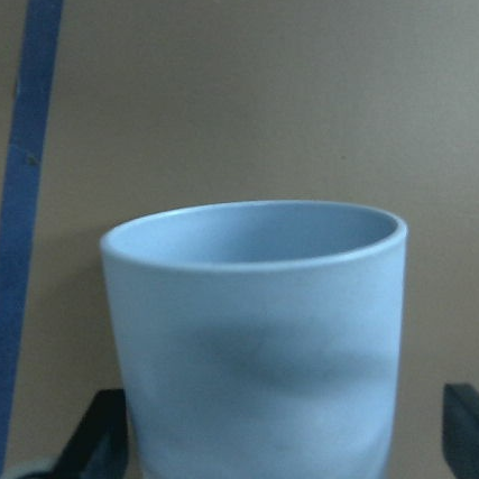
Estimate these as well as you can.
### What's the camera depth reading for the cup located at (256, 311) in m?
0.123 meters

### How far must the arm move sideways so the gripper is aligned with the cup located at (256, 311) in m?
0.008 meters to the left

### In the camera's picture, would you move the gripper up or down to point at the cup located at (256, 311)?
up

